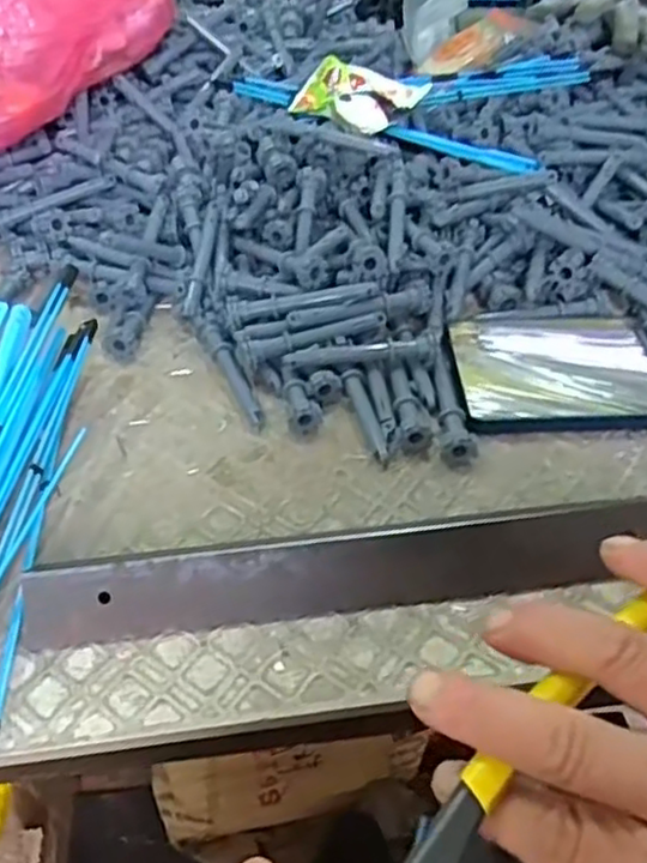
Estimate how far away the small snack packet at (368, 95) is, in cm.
62.9
